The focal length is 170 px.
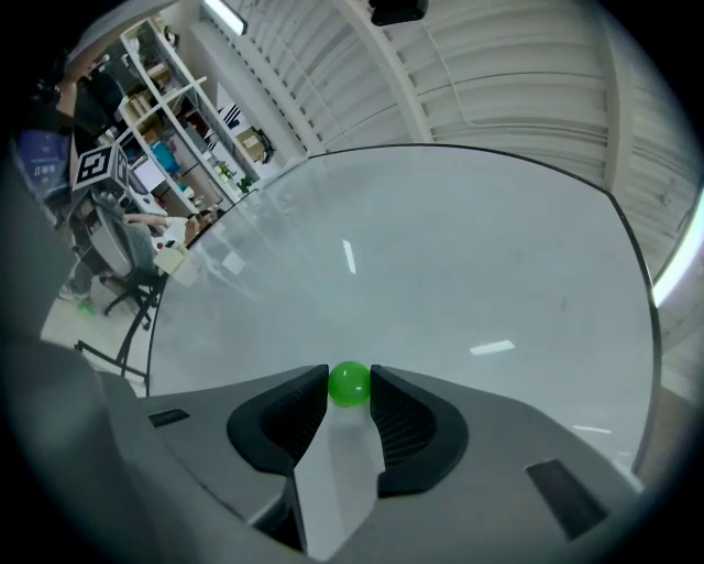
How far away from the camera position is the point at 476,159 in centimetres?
26.5

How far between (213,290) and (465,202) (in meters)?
0.476

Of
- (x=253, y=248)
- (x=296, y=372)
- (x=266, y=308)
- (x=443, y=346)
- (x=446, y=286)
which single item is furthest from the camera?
(x=253, y=248)

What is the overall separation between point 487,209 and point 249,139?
8.523ft

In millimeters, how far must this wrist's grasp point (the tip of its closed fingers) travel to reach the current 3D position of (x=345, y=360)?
31

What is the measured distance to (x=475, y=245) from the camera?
0.509 feet

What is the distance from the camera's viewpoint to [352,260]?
0.201m

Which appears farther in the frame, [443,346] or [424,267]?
[424,267]

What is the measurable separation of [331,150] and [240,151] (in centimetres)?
130.4

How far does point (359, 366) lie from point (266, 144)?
2.712m

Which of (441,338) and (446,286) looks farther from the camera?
(446,286)

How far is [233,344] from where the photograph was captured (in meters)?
0.185

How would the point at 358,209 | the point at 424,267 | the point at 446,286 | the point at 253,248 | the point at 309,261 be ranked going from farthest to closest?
the point at 253,248
the point at 358,209
the point at 309,261
the point at 424,267
the point at 446,286

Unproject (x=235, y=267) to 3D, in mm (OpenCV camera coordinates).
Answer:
(-239, -29, 302)

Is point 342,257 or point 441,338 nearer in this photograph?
point 441,338

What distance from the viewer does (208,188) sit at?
8.011 ft

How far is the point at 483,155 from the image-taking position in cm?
26.8

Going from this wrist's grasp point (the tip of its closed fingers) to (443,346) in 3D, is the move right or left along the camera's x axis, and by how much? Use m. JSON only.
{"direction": "right", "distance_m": 0.079}

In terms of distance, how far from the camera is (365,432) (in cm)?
9.6

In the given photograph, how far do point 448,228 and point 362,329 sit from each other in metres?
0.157

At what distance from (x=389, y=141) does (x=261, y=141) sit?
1626mm

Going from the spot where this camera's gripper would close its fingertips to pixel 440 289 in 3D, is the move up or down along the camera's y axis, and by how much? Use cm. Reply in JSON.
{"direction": "up", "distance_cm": 4.5}

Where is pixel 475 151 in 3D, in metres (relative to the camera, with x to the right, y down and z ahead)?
(0.305, -0.319, 0.288)

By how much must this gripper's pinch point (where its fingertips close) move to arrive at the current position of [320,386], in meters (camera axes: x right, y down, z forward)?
(-0.013, 0.013, -0.013)

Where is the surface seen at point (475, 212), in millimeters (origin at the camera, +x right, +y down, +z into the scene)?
(165, -92, 182)

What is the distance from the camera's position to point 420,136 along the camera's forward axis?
1128 mm

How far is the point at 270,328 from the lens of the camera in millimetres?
181
